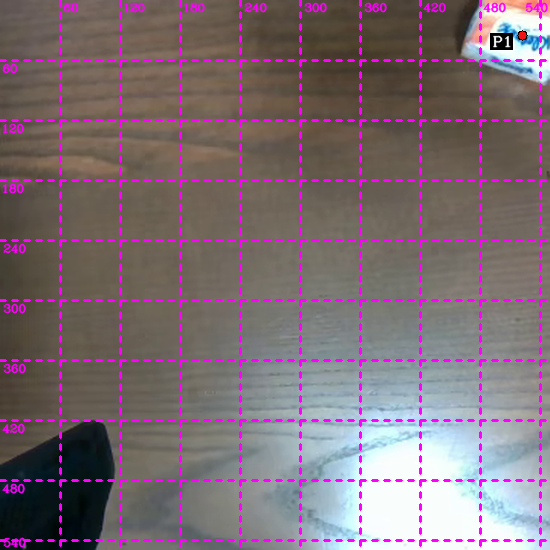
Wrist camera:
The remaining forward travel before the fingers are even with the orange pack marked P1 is 0.226 m.
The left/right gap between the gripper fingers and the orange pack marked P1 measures 0.096 m right.
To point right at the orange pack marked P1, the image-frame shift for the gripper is up.
